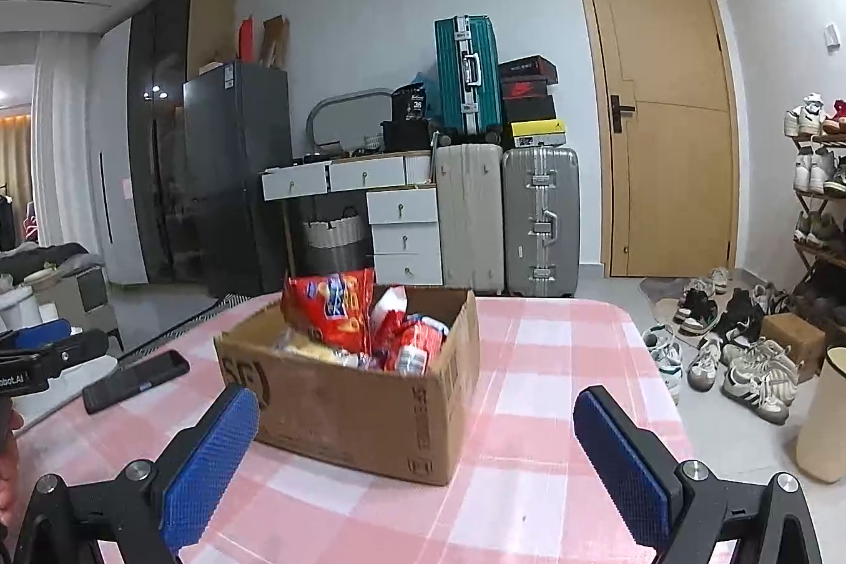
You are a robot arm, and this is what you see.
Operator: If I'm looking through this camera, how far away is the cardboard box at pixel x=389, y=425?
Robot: 28.2 centimetres.
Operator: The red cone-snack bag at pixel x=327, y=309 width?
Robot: 9.0 centimetres.
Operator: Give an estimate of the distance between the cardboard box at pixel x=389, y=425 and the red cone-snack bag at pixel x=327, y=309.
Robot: 13.5 centimetres.
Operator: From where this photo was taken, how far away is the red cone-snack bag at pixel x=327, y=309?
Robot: 36.5 centimetres.
